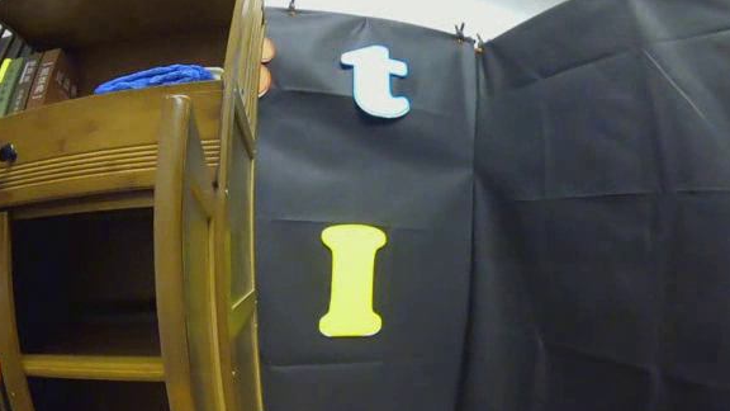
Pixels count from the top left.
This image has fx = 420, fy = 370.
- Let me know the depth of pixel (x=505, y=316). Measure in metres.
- It's 0.34 metres away.
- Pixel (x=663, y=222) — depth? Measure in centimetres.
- Estimated at 22 centimetres.
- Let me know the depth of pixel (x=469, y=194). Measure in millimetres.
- 405 millimetres or so.
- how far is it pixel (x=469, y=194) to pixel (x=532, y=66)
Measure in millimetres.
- My estimate is 167 millimetres.
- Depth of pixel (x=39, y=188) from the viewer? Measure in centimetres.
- It's roughly 13 centimetres from the lens.
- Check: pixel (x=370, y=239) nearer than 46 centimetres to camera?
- Yes.
